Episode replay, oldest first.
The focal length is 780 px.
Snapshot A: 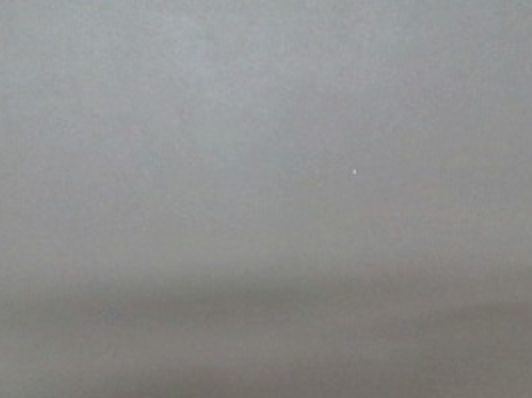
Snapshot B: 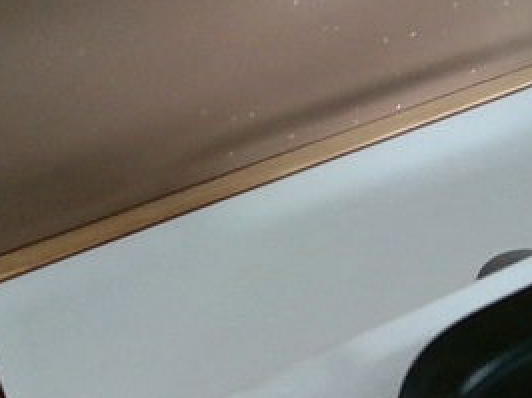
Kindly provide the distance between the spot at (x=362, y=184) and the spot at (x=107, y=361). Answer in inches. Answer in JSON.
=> {"value_in": 4.9}
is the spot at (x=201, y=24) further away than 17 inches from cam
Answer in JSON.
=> {"value": false}
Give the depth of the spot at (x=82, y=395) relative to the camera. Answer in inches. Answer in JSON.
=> {"value_in": 9.1}
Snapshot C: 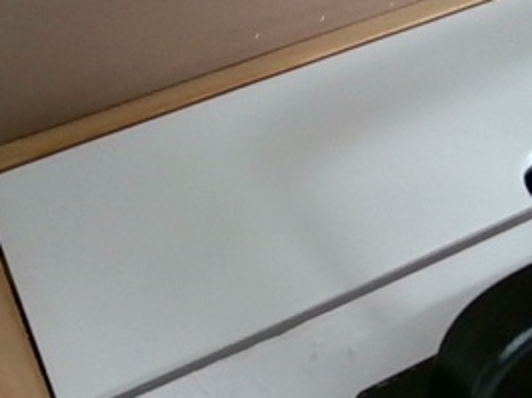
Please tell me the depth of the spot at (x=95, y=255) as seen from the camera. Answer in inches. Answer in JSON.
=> {"value_in": 8.9}
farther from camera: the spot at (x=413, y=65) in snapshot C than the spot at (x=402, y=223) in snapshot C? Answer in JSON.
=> {"value": true}
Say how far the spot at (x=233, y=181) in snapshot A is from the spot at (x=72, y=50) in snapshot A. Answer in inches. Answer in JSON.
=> {"value_in": 5.6}
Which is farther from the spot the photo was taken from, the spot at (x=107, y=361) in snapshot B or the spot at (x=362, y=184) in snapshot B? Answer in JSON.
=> {"value": "spot at (x=362, y=184) in snapshot B"}
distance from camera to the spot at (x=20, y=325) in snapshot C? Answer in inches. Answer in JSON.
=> {"value_in": 8.2}
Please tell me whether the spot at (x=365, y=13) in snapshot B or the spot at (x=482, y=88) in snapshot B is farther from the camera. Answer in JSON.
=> {"value": "spot at (x=482, y=88) in snapshot B"}
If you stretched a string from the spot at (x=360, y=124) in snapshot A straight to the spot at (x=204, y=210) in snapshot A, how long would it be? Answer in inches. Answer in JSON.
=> {"value_in": 4.9}
